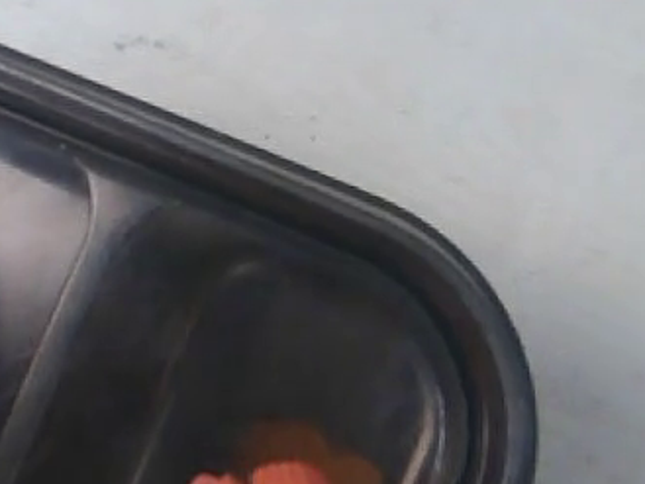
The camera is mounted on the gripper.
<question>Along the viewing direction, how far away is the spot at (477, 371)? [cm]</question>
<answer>The depth is 16.1 centimeters.</answer>
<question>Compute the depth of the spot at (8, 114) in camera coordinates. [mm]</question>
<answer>Maybe 186 millimeters.</answer>
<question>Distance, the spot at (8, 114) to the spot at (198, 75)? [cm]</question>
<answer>approx 6.3 centimeters</answer>
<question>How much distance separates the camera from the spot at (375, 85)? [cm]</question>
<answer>23.3 centimeters, roughly.</answer>
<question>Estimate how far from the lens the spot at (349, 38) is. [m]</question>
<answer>The spot at (349, 38) sits about 0.235 meters away.</answer>
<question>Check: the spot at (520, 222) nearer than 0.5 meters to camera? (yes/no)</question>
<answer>Yes.</answer>
